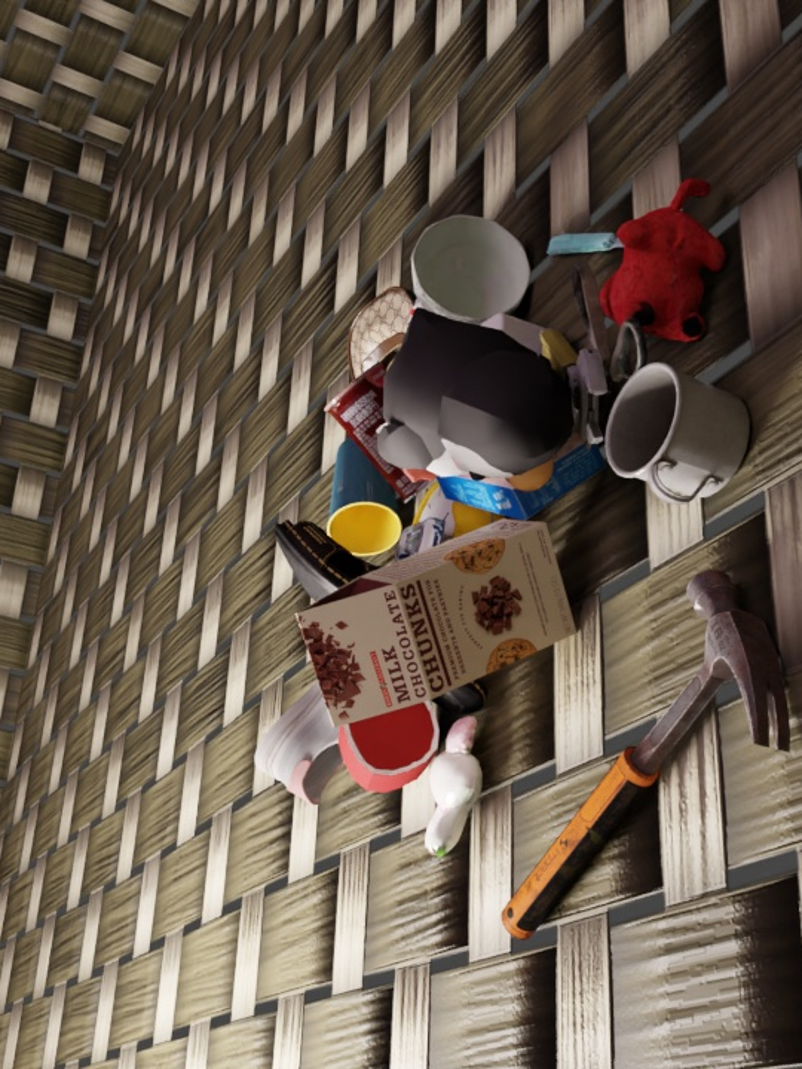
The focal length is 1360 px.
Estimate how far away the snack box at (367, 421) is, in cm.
131.0
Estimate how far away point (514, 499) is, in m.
1.145
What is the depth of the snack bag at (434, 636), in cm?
106.9
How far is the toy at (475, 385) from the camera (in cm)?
105.9
